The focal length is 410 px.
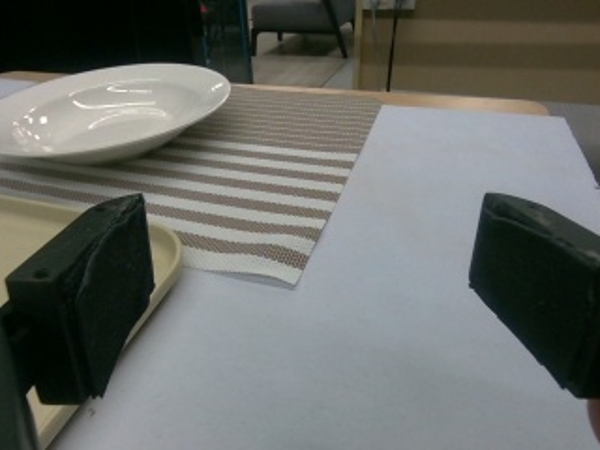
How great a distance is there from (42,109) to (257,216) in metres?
0.259

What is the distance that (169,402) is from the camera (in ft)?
0.507

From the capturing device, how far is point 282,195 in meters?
0.272

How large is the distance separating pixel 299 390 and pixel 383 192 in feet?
0.504

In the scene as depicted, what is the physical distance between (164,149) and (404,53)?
1272 mm

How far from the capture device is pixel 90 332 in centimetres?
7.2

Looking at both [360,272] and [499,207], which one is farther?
[360,272]

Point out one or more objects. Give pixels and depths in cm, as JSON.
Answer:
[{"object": "plate", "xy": [100, 107], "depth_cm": 39.4}]

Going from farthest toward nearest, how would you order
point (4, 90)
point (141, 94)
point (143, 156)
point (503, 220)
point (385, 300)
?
point (4, 90) → point (141, 94) → point (143, 156) → point (385, 300) → point (503, 220)

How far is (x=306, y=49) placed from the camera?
345.9 centimetres

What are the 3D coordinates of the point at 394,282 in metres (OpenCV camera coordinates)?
(0.047, 0.028, 0.203)

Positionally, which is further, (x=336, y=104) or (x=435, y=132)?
(x=336, y=104)

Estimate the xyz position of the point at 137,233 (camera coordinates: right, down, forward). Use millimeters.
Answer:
(-38, 2, 92)

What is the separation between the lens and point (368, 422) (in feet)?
0.480

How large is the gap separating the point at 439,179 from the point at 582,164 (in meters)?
0.103

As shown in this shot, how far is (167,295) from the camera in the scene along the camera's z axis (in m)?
0.201

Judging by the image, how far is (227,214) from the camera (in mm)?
256

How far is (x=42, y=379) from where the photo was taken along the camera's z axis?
0.070m
